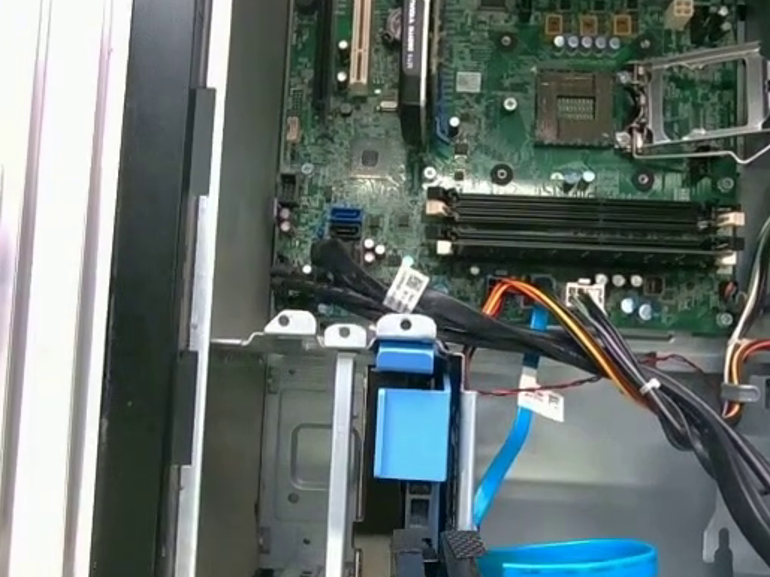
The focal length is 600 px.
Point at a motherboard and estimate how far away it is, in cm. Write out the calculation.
Location: (473, 136)
Edge pixels: (281, 149), (731, 149)
Span in the image = 731 - 281 = 450 px
Physical span ≈ 23.5 cm
Distance = focal length · physical span / span in the image = 600 · 23.5 / 450 = 31.3 cm
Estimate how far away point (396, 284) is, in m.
0.245
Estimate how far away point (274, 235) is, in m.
0.316
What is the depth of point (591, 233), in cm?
30.9
